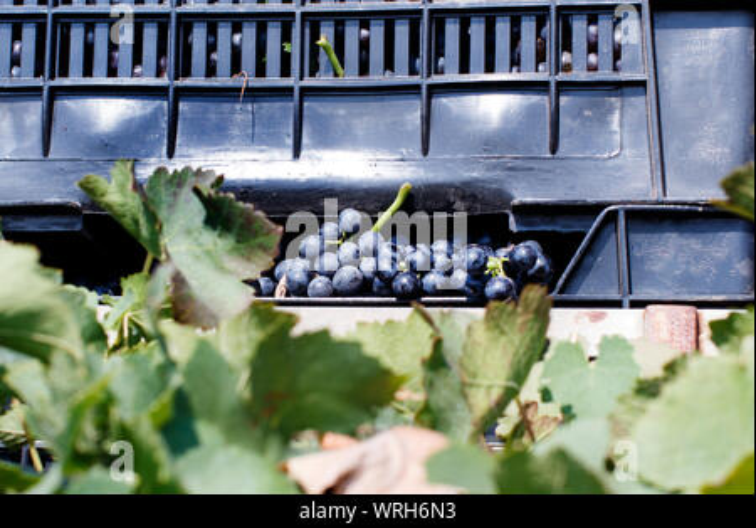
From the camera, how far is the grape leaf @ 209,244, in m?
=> 0.672 m
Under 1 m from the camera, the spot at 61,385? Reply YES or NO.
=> YES
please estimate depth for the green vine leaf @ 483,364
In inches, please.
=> 25.0 in
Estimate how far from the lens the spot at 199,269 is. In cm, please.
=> 66.9 cm
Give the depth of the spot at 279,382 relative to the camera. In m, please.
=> 0.609 m
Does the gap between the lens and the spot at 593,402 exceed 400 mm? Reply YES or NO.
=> YES
